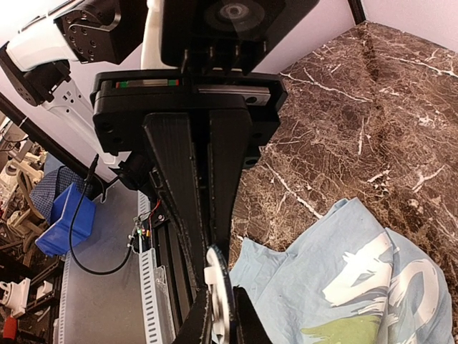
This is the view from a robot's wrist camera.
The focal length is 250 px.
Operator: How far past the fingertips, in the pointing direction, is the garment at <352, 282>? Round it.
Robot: Approximately 3in
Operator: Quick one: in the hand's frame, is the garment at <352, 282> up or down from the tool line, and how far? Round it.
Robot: Down 4in
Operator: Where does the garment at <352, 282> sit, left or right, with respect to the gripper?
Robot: Right
